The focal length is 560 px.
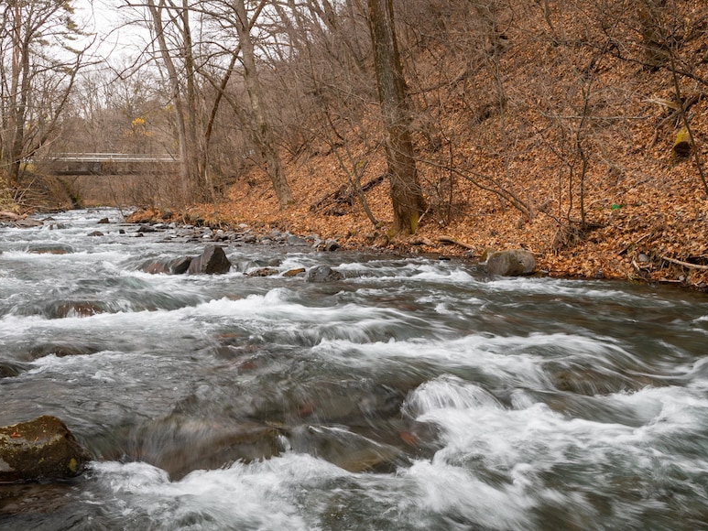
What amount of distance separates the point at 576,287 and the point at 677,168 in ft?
11.8

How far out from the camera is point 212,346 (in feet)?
20.1

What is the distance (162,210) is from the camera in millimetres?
23135

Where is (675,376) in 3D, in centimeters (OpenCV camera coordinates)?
(309, 107, 550)

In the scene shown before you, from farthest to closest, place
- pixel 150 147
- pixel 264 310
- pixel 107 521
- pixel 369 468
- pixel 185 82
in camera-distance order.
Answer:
pixel 150 147 > pixel 185 82 > pixel 264 310 > pixel 369 468 > pixel 107 521

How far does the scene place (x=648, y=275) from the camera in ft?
28.7

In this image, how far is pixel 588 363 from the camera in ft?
19.0

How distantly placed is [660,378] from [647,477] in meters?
2.01

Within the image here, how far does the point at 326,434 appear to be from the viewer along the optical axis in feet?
13.9

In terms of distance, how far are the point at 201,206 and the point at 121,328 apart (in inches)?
696

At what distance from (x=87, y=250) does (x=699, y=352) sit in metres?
12.6

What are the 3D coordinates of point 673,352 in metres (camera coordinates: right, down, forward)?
(3.41, 0.93, 6.10)

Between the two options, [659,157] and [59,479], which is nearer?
[59,479]

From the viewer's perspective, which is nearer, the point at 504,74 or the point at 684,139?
the point at 684,139

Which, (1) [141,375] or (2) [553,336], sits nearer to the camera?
(1) [141,375]

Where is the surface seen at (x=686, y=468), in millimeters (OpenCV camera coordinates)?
(2237, 1367, 3856)

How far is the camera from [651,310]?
292 inches

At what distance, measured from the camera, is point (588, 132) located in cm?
1097

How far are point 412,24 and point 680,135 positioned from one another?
1004cm

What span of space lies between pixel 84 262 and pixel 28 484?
370 inches

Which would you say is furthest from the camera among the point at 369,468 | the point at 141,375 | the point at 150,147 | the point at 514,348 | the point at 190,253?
the point at 150,147

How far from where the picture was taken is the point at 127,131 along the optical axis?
129ft

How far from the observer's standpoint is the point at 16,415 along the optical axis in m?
3.97
